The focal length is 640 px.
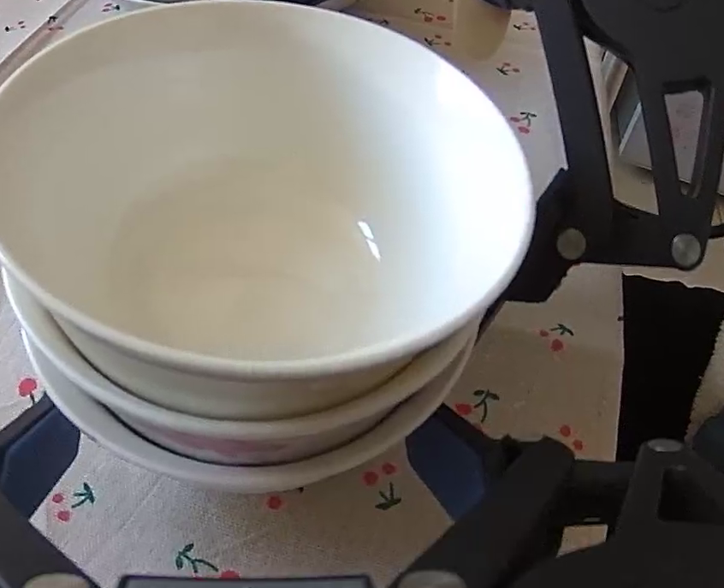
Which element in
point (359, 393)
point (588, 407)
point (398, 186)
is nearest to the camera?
point (359, 393)

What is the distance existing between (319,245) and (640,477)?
9.5 centimetres

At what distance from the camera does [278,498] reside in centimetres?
16.9

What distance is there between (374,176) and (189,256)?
5.0 cm

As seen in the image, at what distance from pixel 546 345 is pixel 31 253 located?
0.528ft

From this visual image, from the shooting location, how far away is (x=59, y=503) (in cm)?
15.7

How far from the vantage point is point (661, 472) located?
0.090m

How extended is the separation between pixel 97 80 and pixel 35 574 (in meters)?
0.115

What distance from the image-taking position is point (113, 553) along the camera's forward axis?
0.498ft

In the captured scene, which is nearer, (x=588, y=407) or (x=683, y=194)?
(x=683, y=194)

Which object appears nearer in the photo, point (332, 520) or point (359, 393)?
point (359, 393)

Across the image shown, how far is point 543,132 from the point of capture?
280 millimetres

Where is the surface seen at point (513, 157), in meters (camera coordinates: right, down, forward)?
(0.031, -0.027, 0.125)

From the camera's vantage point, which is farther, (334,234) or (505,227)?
(334,234)

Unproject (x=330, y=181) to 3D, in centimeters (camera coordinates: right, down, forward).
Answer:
(-0.8, -2.9, 16.2)

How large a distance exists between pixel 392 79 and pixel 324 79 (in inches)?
0.70

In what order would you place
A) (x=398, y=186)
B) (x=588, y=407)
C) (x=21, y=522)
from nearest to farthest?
(x=21, y=522) < (x=398, y=186) < (x=588, y=407)

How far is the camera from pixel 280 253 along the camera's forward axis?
6.08 inches

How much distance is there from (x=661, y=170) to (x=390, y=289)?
2.72 inches

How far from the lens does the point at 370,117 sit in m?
0.155

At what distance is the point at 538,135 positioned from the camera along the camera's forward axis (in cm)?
27.8

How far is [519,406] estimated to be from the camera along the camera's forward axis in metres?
0.194

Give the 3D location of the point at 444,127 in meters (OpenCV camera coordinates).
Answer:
(0.020, -0.038, 0.144)
